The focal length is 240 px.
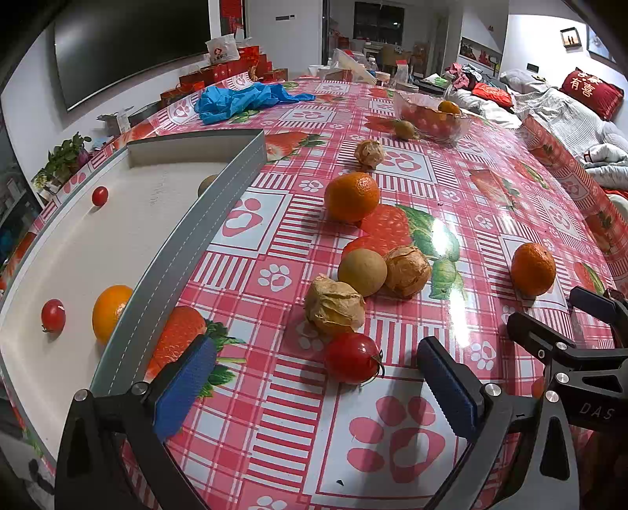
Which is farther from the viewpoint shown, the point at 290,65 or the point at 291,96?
the point at 290,65

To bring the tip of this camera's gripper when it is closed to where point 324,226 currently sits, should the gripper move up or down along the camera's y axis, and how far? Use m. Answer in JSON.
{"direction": "up", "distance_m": 0.064}

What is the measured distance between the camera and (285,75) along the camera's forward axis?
2.152 m

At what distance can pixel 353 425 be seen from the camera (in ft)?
0.300

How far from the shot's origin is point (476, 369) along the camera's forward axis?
0.103 metres

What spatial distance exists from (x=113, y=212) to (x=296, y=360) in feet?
0.752

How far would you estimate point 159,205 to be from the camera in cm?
17.7

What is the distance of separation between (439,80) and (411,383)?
2.567m

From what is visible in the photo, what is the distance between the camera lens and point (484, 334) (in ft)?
0.378

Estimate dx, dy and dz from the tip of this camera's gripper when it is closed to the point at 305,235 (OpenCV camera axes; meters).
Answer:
(-0.007, -0.057, 0.028)

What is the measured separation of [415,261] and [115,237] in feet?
0.747

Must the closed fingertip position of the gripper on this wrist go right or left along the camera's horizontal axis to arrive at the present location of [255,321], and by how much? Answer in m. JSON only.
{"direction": "left", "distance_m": 0.032}

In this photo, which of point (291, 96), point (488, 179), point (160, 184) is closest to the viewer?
point (160, 184)

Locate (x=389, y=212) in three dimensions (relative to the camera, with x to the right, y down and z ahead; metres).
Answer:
(0.056, -0.043, 0.176)

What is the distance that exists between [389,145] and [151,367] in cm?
30.7

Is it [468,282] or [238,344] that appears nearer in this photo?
[238,344]

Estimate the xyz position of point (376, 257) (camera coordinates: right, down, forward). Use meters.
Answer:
(0.030, -0.006, 0.121)

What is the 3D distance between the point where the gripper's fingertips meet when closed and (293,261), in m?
0.044

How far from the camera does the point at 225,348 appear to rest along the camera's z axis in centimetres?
11.3

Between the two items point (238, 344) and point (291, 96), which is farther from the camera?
point (291, 96)

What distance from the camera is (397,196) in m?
0.188

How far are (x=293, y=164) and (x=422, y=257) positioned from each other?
0.156 m

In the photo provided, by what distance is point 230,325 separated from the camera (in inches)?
4.72

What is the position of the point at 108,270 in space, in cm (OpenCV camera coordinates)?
(-15.9, 0.2, 13.4)

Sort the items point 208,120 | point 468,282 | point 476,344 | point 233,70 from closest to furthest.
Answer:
point 476,344 < point 468,282 < point 208,120 < point 233,70

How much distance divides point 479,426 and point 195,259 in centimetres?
16.3

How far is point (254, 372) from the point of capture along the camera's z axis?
0.106 meters
